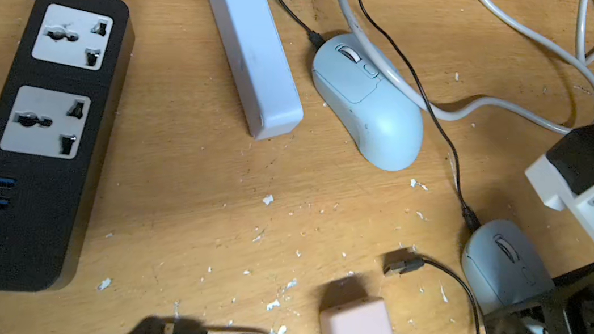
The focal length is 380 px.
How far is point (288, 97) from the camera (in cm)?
23.5
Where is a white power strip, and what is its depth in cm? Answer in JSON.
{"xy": [253, 50], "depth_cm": 23.8}
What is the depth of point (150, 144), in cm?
24.4
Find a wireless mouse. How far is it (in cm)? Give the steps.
Location: (506, 273)
Edge pixels: (467, 280), (535, 249)
Span in the image = sqrt((535 - 467)^2 + (280 - 249)^2) = 75 px
Actual span ≈ 5.6 cm
Depth = focal length * actual span / span in the image = 380 * 5.6 / 75 = 28.4 cm
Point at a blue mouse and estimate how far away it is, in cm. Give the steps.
Location: (378, 114)
Edge pixels: (317, 51), (415, 158)
Span in the image = sqrt((415 - 317)^2 + (158 - 51)^2) = 145 px
Actual span ≈ 10.4 cm
Depth = focal length * actual span / span in the image = 380 * 10.4 / 145 = 27.3 cm
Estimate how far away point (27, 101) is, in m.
0.20
